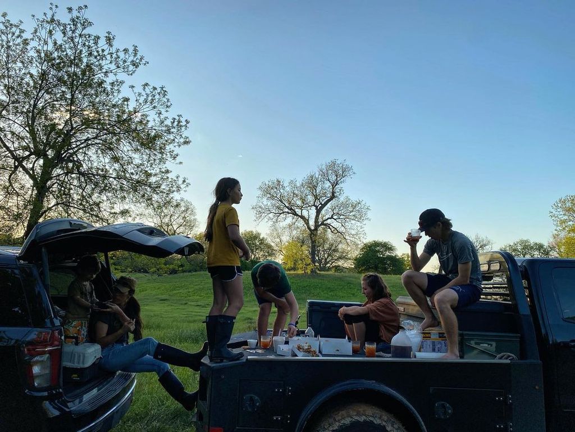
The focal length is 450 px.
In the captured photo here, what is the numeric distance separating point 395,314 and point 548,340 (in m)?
1.31

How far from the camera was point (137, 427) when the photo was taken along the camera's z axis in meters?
4.48

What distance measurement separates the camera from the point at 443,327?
12.0 feet

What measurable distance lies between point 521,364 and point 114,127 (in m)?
13.7

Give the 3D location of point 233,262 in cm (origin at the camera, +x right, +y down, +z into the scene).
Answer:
(-51, 44, 429)

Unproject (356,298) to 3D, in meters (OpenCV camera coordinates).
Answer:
(4.40, 5.30, 28.95)

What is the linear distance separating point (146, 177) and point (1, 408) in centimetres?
1248

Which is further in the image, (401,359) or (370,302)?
(370,302)

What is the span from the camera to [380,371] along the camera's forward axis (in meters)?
3.15

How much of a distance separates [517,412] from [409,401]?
781mm

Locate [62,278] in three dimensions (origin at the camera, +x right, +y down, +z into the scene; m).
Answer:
(-2.44, 0.68, 4.91)

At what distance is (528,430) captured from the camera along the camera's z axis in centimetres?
318

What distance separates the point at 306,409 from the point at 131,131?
522 inches

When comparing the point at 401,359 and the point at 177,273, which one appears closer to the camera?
the point at 401,359

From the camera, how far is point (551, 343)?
3.43 meters

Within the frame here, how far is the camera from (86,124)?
536 inches

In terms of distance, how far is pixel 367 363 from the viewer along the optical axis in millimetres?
3148

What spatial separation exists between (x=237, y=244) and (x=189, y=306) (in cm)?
2053

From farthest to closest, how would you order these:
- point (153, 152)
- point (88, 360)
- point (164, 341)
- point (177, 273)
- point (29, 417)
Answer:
point (177, 273) > point (153, 152) > point (164, 341) > point (88, 360) > point (29, 417)

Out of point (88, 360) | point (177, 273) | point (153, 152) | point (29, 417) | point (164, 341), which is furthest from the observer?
point (177, 273)

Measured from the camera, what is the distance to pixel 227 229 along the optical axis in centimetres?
434

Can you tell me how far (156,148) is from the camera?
49.4ft
